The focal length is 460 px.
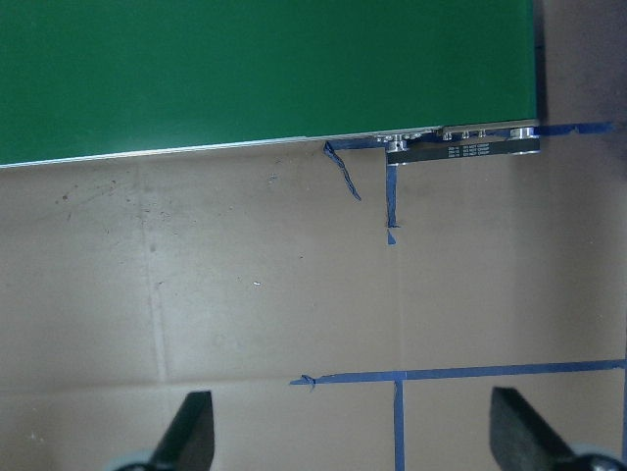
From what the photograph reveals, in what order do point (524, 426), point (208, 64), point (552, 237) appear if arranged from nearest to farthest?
point (524, 426)
point (208, 64)
point (552, 237)

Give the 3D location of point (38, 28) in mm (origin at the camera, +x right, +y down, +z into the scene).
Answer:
(-230, -171, 375)

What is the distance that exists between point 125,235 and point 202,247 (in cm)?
7.9

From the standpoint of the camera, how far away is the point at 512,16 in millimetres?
363

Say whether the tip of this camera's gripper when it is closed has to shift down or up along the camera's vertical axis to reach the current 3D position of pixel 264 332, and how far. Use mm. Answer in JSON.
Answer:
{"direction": "down", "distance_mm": 43}

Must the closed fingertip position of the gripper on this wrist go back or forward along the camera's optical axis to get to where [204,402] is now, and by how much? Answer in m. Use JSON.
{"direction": "back", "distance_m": 0.024}

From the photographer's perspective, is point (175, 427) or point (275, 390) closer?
point (175, 427)

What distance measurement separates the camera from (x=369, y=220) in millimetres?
456

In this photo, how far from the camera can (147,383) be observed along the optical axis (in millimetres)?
483

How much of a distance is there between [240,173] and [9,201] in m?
0.24

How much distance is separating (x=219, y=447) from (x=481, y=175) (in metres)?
0.39

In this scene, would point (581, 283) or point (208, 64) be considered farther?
point (581, 283)

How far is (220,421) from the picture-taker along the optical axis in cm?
48.6

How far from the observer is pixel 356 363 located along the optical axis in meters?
0.47

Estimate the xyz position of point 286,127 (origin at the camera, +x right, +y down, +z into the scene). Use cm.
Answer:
(-2.4, -8.9, 37.6)

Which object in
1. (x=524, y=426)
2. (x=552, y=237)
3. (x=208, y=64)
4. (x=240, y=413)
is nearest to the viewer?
(x=524, y=426)

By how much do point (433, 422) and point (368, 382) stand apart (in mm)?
81

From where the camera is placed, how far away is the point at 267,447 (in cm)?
48.8

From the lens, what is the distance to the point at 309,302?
46.8 cm

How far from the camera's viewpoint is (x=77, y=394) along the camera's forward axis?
48.7 centimetres

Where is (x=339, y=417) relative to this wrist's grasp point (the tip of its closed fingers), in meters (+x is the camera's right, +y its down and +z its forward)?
(0.014, 0.135, 0.322)

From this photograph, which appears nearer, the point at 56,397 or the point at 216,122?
the point at 216,122

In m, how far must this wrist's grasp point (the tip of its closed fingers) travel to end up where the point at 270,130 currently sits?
0.27

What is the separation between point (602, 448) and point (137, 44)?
1.966ft

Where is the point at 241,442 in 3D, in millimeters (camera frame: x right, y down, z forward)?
(-79, 221, 488)

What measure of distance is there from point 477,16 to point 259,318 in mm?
339

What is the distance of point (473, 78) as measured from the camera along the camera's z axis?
1.209 feet
